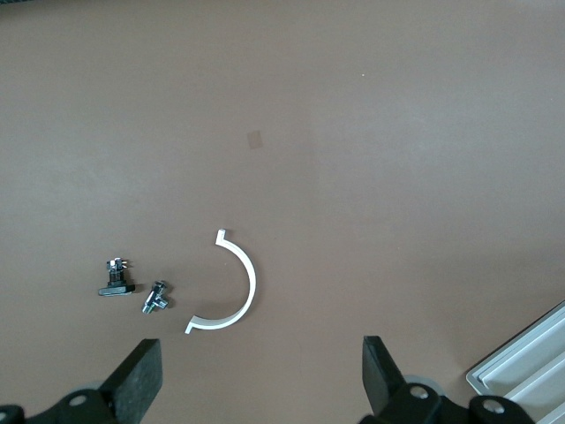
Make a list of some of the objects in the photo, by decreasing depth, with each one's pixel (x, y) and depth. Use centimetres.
white curved plastic part: [197, 322]; 61.2 cm
silver metal fitting: [156, 299]; 60.7 cm
white plastic tray: [529, 370]; 57.3 cm

